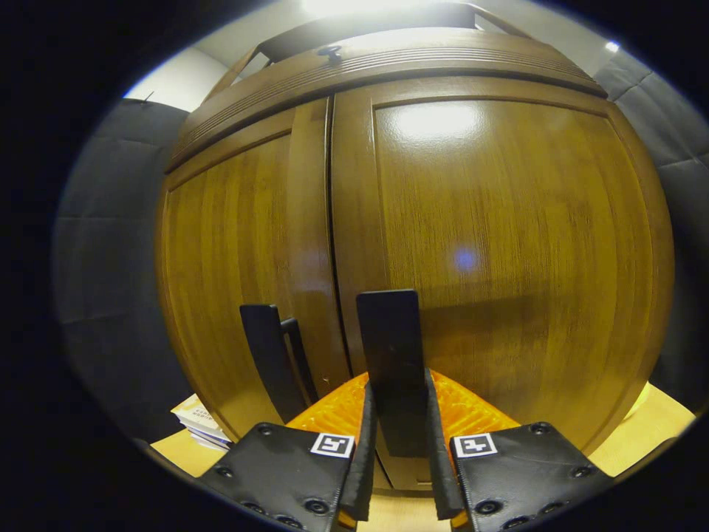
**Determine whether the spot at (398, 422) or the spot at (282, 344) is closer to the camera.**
spot at (398, 422)

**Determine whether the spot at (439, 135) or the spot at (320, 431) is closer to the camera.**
spot at (320, 431)

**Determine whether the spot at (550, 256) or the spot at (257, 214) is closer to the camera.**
spot at (550, 256)

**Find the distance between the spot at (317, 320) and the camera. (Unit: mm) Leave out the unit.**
152

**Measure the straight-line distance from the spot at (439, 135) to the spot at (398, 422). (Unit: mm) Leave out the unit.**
195

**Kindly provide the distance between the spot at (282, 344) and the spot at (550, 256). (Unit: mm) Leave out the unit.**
167

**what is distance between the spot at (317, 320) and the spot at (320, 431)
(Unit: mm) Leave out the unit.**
87

